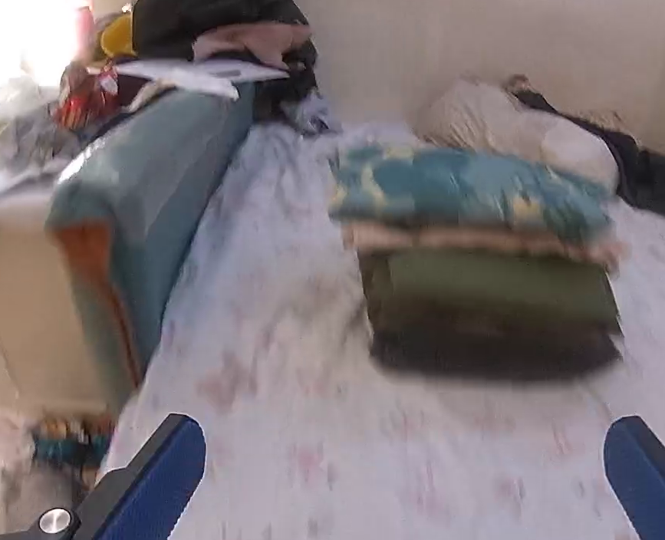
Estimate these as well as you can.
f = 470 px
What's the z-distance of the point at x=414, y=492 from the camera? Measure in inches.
15.2
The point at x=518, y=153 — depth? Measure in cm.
114.8
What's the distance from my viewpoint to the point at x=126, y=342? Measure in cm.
41.2
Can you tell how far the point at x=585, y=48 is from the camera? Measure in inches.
54.5
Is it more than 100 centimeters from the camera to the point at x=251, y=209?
Nope
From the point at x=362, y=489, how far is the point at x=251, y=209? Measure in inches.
20.3
